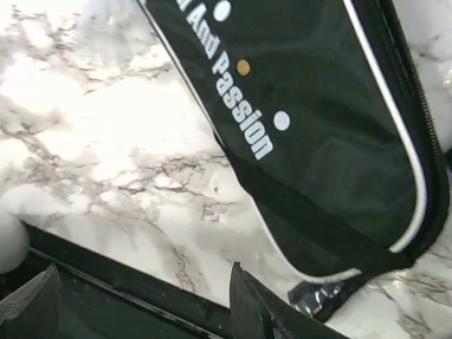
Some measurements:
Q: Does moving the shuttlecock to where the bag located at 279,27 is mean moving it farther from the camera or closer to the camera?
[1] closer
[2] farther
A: 1
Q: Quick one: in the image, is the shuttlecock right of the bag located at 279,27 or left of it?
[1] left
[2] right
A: 1
